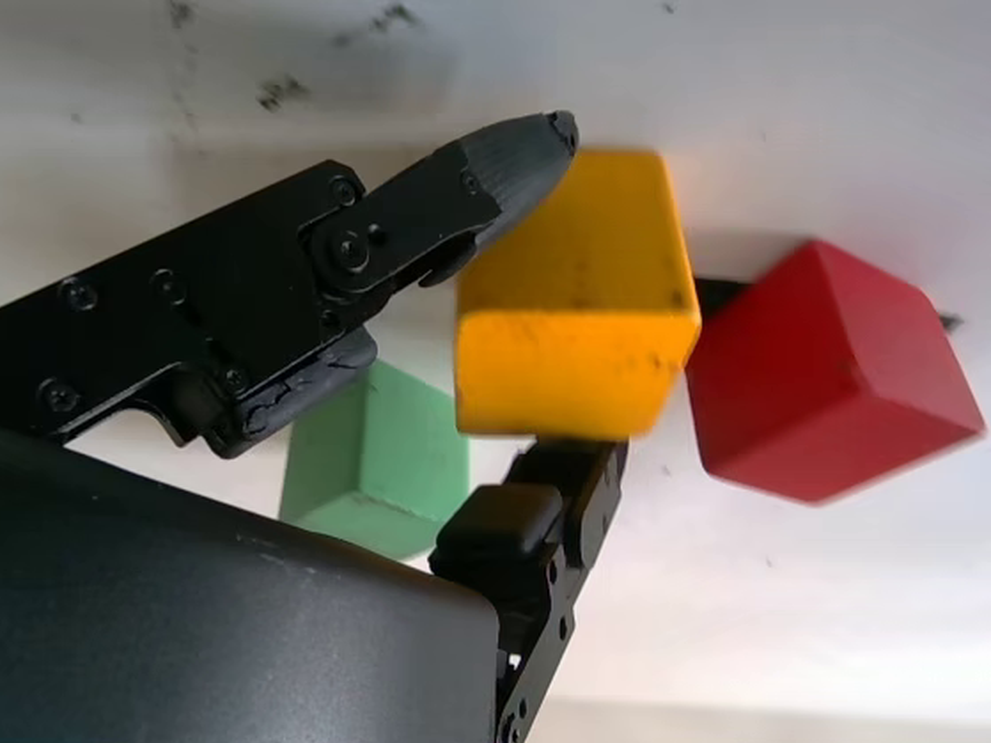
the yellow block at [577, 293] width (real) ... 4.8 cm.
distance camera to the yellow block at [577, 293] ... 14.0 cm.
